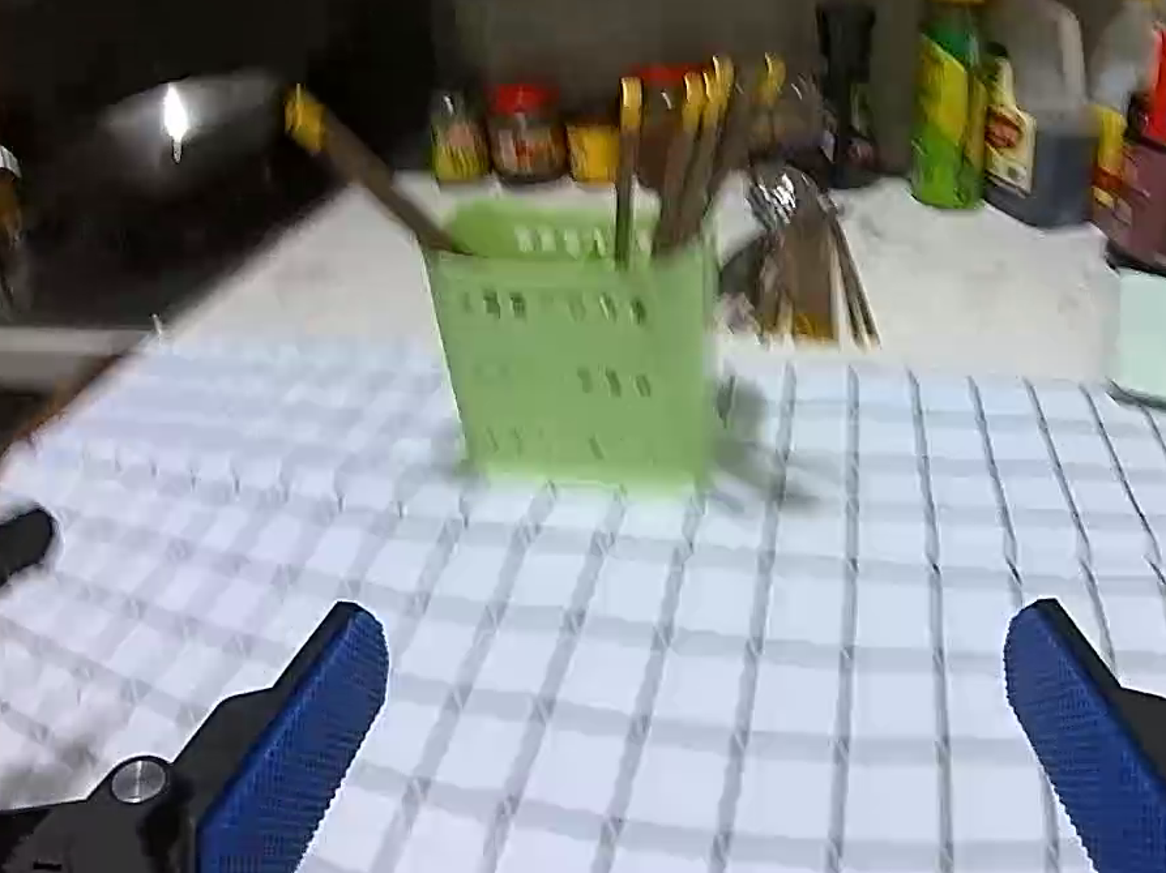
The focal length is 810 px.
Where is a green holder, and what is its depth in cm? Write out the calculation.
Pixel: (584, 373)
Endpoints: (442, 339), (712, 347)
Size in pixels = sqrt((712 - 442)**2 + (347 - 339)**2) = 270 px
Real size ~ 13.6 cm
Distance = focal length * real size / size in pixels = 810 * 13.6 / 270 = 40.8 cm
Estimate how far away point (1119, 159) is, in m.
0.61
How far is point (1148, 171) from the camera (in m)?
0.57
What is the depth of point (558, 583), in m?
0.36
